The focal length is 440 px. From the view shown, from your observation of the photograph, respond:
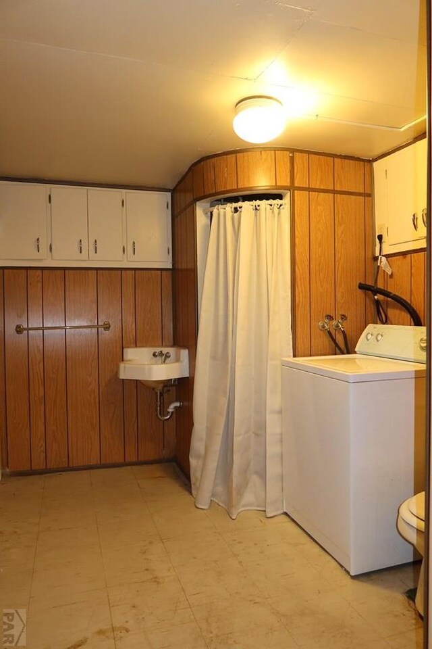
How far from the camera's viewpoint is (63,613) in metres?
1.76

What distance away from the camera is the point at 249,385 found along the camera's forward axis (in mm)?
2635

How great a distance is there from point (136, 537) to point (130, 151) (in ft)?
7.37

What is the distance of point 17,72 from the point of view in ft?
5.97

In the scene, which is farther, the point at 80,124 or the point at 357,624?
the point at 80,124

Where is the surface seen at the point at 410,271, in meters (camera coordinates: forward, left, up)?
(2.60, -1.16, 0.31)

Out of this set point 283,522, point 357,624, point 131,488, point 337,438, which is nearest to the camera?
point 357,624

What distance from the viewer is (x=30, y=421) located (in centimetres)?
329

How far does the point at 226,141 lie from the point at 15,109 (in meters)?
1.12

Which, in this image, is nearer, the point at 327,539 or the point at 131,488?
the point at 327,539

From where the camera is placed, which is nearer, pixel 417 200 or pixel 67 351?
pixel 417 200

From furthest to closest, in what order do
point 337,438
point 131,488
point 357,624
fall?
point 131,488
point 337,438
point 357,624

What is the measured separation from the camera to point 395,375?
2029mm

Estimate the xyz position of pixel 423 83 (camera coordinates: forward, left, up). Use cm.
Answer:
(197, -93, 108)

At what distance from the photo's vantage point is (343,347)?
9.19ft

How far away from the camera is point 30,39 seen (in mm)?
1611

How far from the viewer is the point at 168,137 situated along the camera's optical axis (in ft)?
8.19

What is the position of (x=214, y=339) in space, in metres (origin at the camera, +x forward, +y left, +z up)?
(2.81, 0.01, -0.10)

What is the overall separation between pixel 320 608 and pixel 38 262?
2809mm

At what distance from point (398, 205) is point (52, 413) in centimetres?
282

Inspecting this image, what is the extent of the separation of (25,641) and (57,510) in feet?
3.75

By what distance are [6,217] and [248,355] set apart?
2.05 meters

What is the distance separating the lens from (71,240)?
10.9ft
